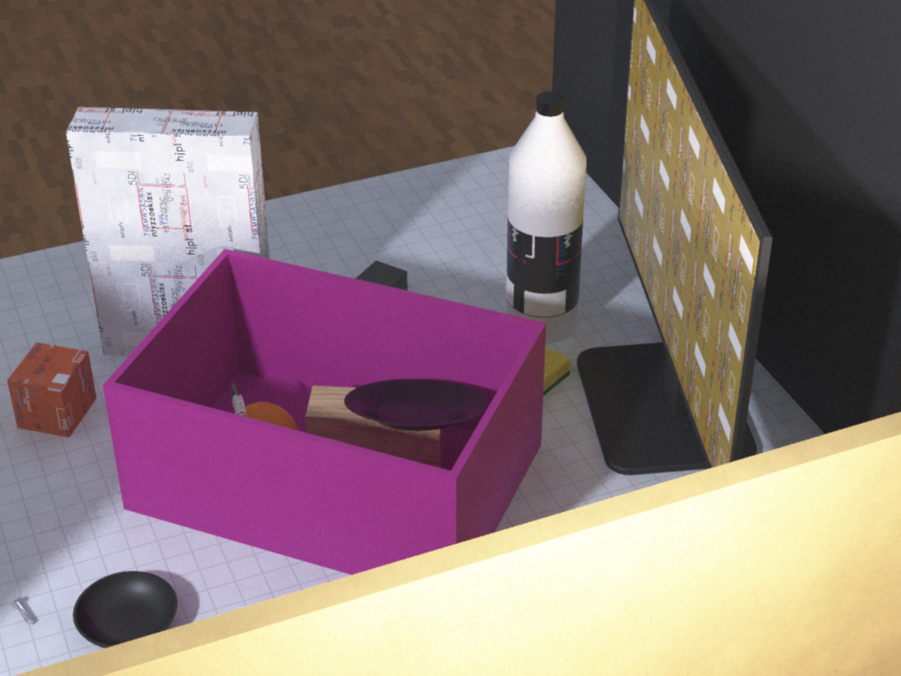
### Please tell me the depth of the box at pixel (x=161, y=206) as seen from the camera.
It's 1.82 metres away.

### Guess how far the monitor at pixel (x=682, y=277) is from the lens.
1.71 metres or so.

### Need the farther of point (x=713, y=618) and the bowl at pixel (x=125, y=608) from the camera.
Looks like the bowl at pixel (x=125, y=608).

